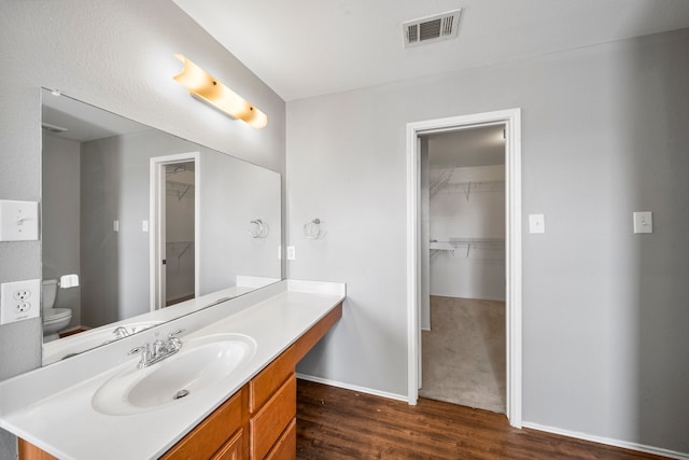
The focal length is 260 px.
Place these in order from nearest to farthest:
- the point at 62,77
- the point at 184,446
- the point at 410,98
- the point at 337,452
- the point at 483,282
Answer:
the point at 184,446 < the point at 62,77 < the point at 337,452 < the point at 410,98 < the point at 483,282

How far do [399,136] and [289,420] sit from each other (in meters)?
1.88

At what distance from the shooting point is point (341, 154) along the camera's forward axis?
207cm

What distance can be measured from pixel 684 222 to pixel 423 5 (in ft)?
6.03

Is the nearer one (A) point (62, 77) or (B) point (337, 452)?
(A) point (62, 77)

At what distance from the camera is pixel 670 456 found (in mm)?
1475

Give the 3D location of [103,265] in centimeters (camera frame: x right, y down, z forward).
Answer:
(-98, 14, 106)

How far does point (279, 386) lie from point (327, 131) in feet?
5.82

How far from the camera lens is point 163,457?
2.14 feet

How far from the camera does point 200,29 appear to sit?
1.42 meters

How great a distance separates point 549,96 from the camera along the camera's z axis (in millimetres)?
1641

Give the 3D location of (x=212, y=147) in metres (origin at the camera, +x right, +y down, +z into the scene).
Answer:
(-0.77, -0.49, 1.53)

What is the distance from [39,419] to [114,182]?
826mm

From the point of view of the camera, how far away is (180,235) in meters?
1.38

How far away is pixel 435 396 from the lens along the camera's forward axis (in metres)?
2.00

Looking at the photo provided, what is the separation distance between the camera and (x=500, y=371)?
91.9 inches

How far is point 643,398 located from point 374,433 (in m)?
1.59

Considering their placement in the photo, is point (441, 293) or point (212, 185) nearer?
point (212, 185)

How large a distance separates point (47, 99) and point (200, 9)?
84cm

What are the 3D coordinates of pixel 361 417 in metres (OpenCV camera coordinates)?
(0.11, 1.28, 1.78)

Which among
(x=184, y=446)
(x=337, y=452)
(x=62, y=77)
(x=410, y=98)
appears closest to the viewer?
(x=184, y=446)

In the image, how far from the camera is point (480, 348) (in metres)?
2.78

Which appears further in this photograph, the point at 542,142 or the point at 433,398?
the point at 433,398
